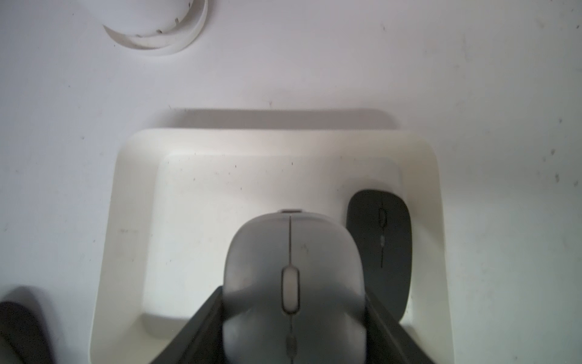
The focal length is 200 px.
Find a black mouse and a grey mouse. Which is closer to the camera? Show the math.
Black mouse: at (379, 216), depth ≈ 17.9 cm
Grey mouse: at (294, 292), depth ≈ 6.8 cm
Compare the depths: 6.8 < 17.9
Answer: grey mouse
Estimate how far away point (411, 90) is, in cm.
22.0
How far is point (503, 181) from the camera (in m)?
0.204
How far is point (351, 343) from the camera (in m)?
0.068
